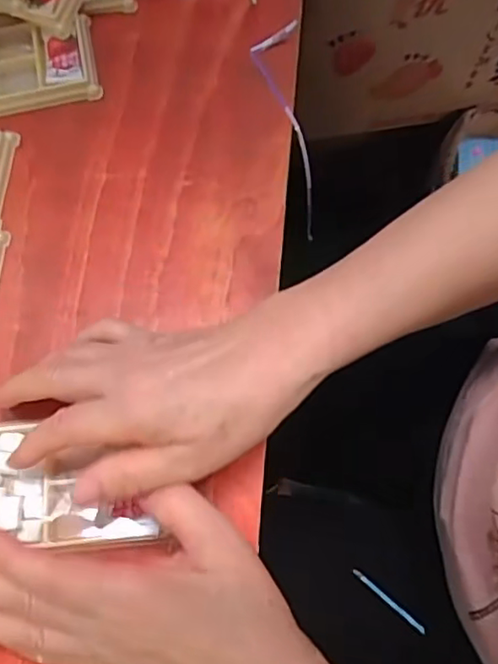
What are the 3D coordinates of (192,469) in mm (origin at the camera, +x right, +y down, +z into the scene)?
(-28, 67, 287)

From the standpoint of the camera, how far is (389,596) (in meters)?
0.449

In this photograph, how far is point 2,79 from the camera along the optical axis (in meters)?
0.430

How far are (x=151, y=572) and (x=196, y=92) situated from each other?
0.330 metres

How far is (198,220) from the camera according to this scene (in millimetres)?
392

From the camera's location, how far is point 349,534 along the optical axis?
495 millimetres

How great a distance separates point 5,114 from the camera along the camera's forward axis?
416 millimetres

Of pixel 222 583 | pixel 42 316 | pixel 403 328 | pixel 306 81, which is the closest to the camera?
pixel 222 583

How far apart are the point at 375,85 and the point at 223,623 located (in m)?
0.715

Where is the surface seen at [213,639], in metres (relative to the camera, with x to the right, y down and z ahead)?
(-0.016, 0.134, 0.261)

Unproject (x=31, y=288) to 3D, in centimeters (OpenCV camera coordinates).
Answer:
(-14.4, -2.9, 37.9)

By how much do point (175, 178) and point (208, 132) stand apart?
1.79 inches

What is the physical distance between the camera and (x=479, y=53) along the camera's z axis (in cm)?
77.1

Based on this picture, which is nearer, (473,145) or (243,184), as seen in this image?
(243,184)

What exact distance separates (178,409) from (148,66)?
0.285 m

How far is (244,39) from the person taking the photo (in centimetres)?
44.6

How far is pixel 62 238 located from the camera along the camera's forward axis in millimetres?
389

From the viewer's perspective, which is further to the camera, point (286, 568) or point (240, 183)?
point (286, 568)

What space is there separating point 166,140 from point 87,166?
6.0cm

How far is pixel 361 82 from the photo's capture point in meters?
0.778

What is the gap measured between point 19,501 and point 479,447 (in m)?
0.267

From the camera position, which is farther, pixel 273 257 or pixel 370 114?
pixel 370 114

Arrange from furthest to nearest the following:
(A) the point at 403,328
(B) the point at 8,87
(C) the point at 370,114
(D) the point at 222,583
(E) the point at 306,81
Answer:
(C) the point at 370,114 → (E) the point at 306,81 → (B) the point at 8,87 → (A) the point at 403,328 → (D) the point at 222,583
